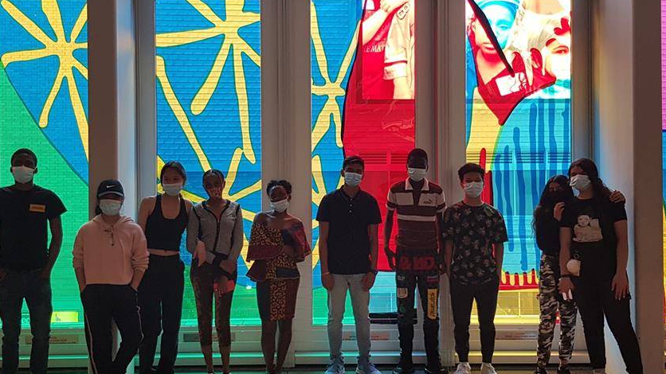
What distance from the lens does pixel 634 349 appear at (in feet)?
14.7

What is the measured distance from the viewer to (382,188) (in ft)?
18.5

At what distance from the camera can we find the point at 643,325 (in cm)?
472

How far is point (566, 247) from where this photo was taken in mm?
4597

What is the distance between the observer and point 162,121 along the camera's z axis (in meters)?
5.57

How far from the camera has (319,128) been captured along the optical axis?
5.62 meters

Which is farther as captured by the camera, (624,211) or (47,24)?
(47,24)

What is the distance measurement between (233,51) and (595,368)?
3512mm

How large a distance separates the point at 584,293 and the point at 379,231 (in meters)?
1.75

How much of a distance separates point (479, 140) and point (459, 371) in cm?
182

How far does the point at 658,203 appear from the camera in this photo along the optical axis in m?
4.69

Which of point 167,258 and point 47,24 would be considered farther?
point 47,24

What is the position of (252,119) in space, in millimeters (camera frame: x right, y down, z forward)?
(-649, -539, 5593)

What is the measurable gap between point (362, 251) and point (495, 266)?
943 mm

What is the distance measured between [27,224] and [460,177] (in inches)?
116

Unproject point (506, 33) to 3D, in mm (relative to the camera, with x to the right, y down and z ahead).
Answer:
(1385, -1229, 5691)

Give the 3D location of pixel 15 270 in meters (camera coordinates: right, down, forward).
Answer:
(-1.96, 0.51, 4.25)

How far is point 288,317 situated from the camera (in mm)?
4905

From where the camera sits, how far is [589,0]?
5704mm

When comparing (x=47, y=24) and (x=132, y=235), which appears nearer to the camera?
(x=132, y=235)

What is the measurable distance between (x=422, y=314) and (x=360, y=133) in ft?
4.93
